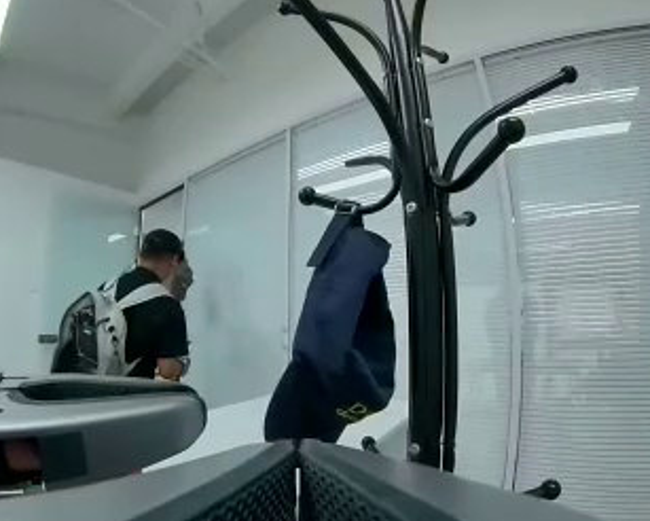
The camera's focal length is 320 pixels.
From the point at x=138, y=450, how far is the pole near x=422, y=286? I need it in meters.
0.257 m

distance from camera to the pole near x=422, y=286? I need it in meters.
0.292 m

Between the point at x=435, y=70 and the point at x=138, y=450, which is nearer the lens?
The point at x=138, y=450

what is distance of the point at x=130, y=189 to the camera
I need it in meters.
2.538 m

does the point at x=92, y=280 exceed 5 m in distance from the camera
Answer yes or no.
No

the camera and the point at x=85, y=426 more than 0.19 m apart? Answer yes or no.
No

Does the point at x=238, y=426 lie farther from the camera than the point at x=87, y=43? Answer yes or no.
No

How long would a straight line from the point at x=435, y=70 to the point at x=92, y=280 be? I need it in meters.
2.660 m

